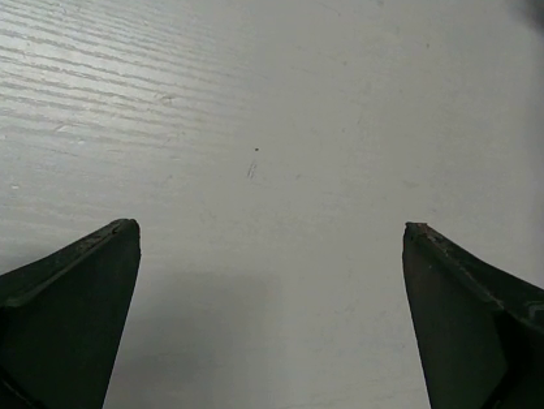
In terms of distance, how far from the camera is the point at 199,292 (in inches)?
8.70

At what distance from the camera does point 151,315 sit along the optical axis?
21.0cm

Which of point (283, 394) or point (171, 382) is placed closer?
point (171, 382)

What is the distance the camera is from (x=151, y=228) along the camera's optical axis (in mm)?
209

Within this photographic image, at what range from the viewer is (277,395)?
244 mm

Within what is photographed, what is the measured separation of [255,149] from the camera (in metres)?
0.233

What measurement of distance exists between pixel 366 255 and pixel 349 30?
0.118 metres

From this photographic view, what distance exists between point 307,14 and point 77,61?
0.370ft

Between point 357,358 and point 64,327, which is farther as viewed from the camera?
point 357,358

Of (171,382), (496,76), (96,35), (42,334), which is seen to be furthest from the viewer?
(496,76)

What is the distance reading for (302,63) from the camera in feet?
0.804

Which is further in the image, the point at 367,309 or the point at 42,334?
the point at 367,309

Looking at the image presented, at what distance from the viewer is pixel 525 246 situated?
34.6cm

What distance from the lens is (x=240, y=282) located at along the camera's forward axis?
0.231 m

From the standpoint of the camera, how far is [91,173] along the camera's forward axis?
196 millimetres

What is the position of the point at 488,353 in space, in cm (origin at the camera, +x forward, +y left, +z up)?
(8.5, -3.6, -2.5)

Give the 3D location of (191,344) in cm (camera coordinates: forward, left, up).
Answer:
(22.0, 3.4, -5.9)

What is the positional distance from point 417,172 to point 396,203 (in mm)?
24

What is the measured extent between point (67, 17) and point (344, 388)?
213 mm

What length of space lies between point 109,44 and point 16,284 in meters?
0.127

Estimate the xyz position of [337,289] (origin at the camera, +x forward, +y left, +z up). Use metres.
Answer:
(0.261, -0.033, -0.043)

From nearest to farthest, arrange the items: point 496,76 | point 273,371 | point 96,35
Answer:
point 96,35
point 273,371
point 496,76
